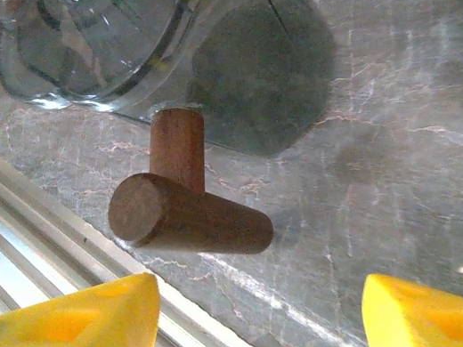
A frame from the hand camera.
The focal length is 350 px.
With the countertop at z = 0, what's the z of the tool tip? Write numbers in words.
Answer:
Seven centimetres.
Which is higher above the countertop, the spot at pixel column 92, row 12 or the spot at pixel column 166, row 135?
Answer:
The spot at pixel column 92, row 12.
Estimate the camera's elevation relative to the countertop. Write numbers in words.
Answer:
Sixteen centimetres.
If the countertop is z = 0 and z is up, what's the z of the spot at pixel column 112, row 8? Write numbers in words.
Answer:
Ten centimetres.
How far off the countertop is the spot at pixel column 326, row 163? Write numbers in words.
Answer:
Zero centimetres.
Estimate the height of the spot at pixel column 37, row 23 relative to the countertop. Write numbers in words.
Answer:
Ten centimetres.
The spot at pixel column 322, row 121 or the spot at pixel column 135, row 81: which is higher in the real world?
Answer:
The spot at pixel column 135, row 81.
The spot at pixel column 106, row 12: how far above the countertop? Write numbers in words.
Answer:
Ten centimetres.
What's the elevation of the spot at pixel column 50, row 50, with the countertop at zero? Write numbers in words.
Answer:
Ten centimetres.
